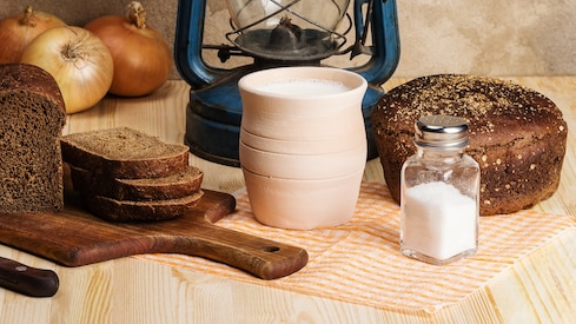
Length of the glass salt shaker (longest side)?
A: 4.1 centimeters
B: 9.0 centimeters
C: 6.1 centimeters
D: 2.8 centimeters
B
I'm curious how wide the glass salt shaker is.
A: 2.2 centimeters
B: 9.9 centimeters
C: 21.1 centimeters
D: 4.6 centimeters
D
